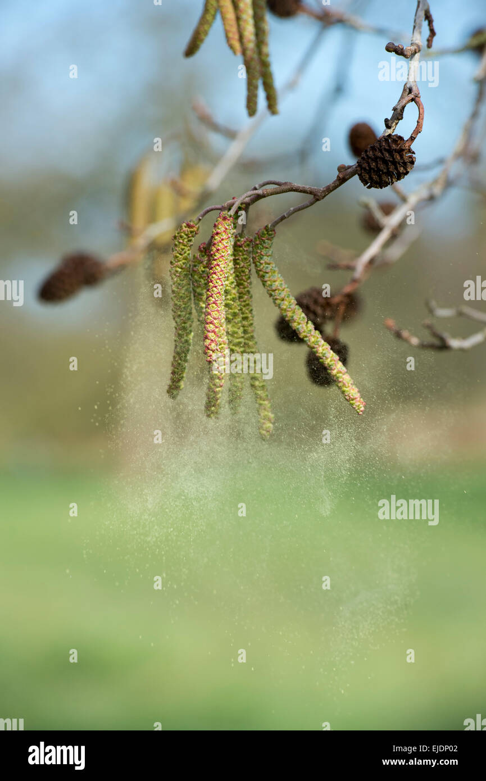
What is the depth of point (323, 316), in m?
0.688
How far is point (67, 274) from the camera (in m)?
0.832
